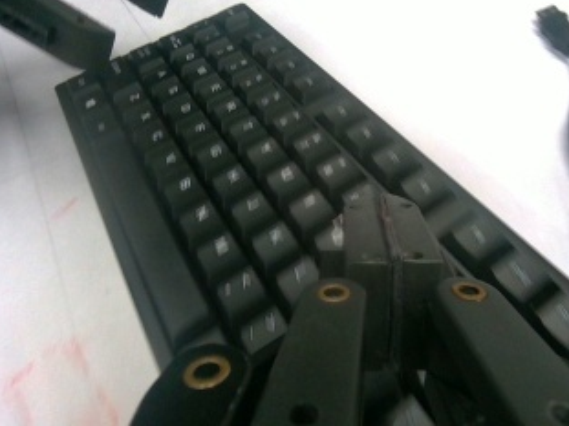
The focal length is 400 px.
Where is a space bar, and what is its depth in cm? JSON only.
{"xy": [182, 309], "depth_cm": 13.7}
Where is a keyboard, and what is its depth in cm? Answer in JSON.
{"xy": [233, 147], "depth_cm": 18.5}
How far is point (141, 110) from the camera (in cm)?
20.3
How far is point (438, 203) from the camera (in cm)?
15.3
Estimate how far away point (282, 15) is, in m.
0.28
